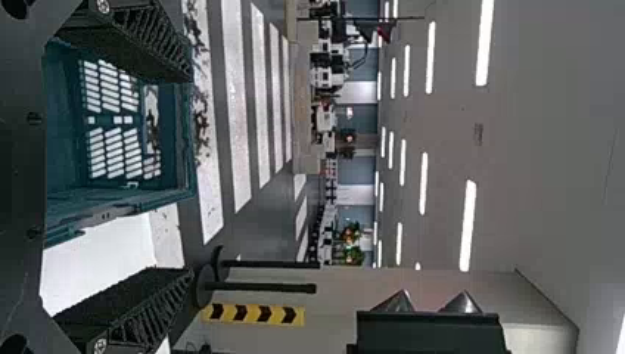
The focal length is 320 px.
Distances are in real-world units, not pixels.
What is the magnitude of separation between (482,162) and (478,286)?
1.61 meters

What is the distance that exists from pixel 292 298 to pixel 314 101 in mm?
7324

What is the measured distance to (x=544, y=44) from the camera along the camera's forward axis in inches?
101.98

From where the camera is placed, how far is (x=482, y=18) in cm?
369.9

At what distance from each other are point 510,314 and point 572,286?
1.511 ft

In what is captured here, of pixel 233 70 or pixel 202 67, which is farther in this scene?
pixel 233 70

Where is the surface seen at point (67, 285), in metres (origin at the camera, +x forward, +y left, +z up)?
(0.411, 0.319, -0.143)

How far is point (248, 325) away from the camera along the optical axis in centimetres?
244.7

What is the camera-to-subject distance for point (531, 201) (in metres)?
2.75

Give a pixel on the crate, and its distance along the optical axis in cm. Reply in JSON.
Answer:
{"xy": [189, 148], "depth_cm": 41.0}

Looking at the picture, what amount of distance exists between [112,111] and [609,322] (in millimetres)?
2744

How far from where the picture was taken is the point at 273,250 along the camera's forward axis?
4947 mm

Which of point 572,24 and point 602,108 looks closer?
point 602,108

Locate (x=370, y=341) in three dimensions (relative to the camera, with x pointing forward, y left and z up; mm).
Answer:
(1613, -294, -843)

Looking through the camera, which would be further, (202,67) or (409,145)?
(409,145)

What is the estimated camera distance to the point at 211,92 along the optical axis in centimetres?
261.9

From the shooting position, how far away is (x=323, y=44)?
8.54 meters

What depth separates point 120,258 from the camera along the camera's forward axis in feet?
1.67
